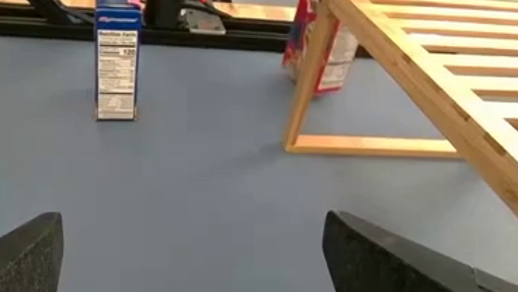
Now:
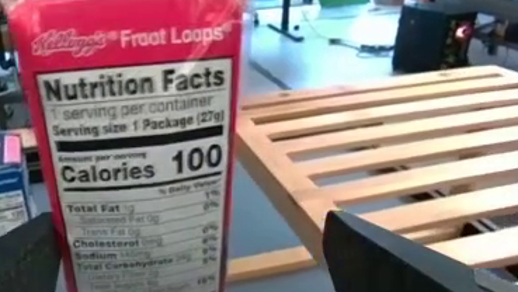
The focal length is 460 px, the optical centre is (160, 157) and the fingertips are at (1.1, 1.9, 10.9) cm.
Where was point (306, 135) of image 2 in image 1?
[420, 21]
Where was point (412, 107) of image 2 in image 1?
out of view
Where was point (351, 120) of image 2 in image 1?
[463, 15]
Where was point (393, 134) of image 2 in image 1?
[502, 32]
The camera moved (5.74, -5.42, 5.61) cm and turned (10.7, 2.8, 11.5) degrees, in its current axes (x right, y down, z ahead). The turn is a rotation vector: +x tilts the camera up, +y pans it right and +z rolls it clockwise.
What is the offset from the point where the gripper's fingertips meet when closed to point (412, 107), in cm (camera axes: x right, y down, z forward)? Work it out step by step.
Same point in image 1: out of view, so can't triangulate
Depth ≈ 30.7 cm
Right of the camera = (x - centre x) * depth / focal length = (412 - 160) * 30.7 / 460 = 16.8 cm
Down from the camera = (y - centre y) * depth / focal length = (107 - 157) * 30.7 / 460 = -3.3 cm
From the fingertips = (right, down, depth) - fingertips = (16.8, -3.3, 30.7) - (1.1, 1.9, 10.9) = (15.7, -5.2, 19.8) cm
Is that point where the fingertips would close? no
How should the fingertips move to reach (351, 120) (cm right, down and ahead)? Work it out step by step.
Same point in image 1: (463, 15)
Lens distortion: small
Corrected for the turn = (463, 15) rotated by (-10.7, -2.8, -11.5) degrees = (395, 57)
Disparity in y = 57 - 120 = -63 px
Pixels from centre = 57 - 157 = -100 px
Depth = (focal length * move down - pixels from centre * move ahead) / disparity = (460 * (-5.42) - (-100) * 5.61) / (-63) = (-2493.2 - (-561)) / (-63) = -1932.2 / (-63) = 30.7 cm
Right of the camera = (x - centre x) * depth / focal length = (351 - 160) * 30.7 / 460 = 12.7 cm
Down from the camera = (y - centre y) * depth / focal length = (120 - 157) * 30.7 / 460 = -2.5 cm
From the fingertips = (right, down, depth) - fingertips = (12.7, -2.5, 30.7) - (1.1, 1.9, 10.9) = (11.6, -4.4, 19.8) cm
Is that point where the fingertips would close? no
